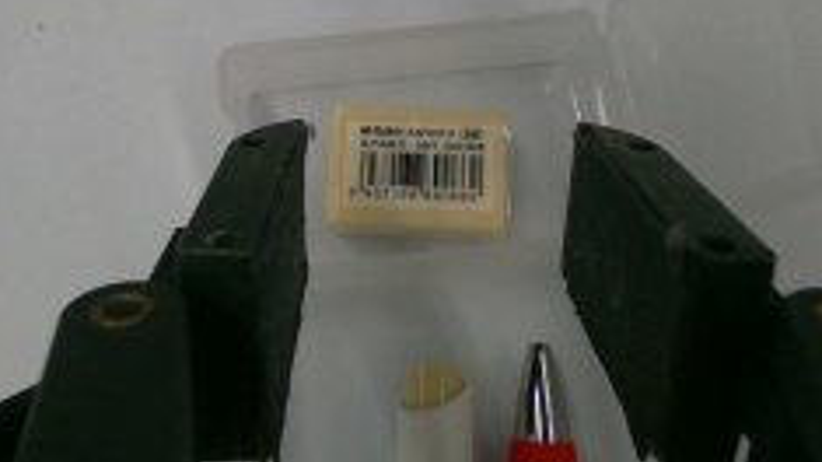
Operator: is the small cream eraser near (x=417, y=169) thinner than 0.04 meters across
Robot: Yes
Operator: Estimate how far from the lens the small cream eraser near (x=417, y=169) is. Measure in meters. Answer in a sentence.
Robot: The small cream eraser near (x=417, y=169) appears at a camera distance of 0.139 meters.
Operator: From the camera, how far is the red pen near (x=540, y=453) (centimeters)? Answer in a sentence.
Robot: From the lens, the red pen near (x=540, y=453) is about 12.6 centimeters away.
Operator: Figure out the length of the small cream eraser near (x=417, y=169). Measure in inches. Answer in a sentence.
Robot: In the real world, the longest dimension of the small cream eraser near (x=417, y=169) is about 1.3 inches.
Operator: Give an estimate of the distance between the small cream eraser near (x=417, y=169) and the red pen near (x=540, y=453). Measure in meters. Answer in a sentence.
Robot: The straight-line distance between the small cream eraser near (x=417, y=169) and the red pen near (x=540, y=453) is 0.052 meters.
